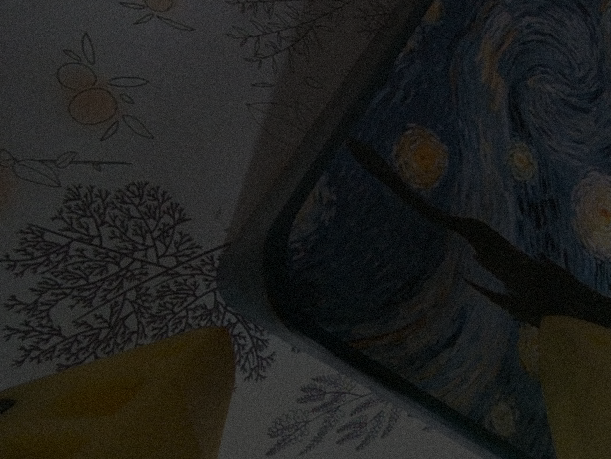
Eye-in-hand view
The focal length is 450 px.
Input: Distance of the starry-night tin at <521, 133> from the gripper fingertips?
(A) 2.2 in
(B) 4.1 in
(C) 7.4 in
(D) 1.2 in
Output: (A)
